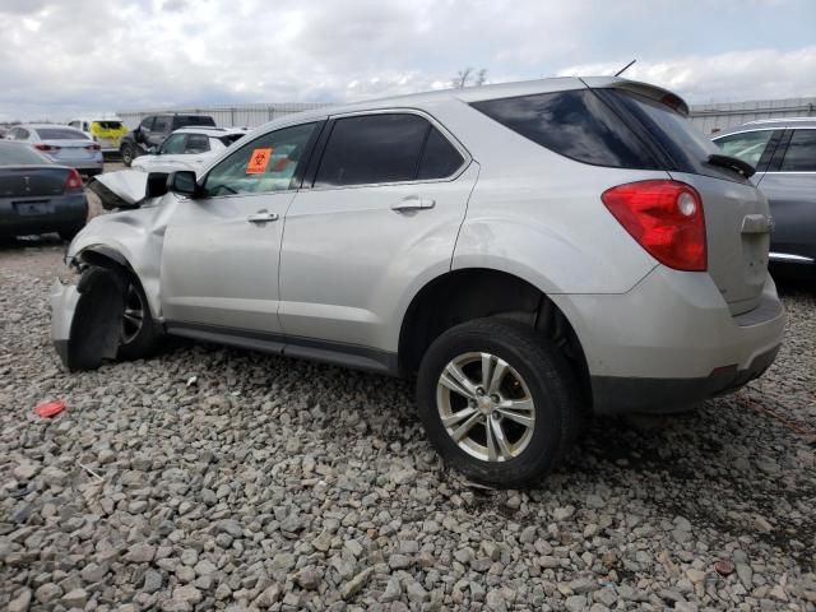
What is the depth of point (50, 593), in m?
2.160
